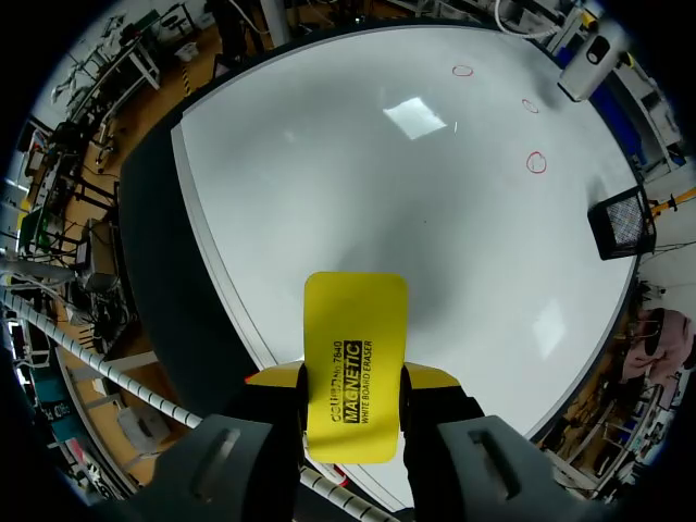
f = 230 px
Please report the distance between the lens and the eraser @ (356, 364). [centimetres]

9.2 centimeters

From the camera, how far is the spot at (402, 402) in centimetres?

8.4 centimeters

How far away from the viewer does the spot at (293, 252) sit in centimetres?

17.4 centimeters

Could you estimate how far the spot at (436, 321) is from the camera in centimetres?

16.7 centimeters

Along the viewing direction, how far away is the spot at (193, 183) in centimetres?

18.3 centimeters

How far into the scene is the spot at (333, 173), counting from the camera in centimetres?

18.2 centimeters

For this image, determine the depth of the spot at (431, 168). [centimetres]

18.2 centimeters

